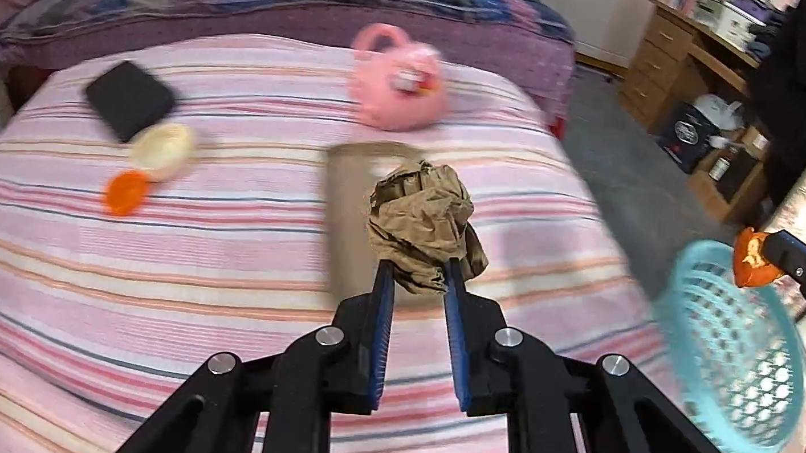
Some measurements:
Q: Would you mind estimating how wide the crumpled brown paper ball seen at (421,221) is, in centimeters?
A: 3.9 centimeters wide.
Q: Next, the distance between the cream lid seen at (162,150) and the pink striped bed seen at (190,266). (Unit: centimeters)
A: Just about 13.3 centimeters.
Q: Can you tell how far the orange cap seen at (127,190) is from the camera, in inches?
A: That's 8.1 inches.
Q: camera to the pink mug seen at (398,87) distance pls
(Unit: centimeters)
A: Close to 28.5 centimeters.
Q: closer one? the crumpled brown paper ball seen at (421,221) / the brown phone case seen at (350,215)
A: The crumpled brown paper ball, I think.
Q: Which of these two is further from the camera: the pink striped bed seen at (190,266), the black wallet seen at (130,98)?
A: It would be the black wallet.
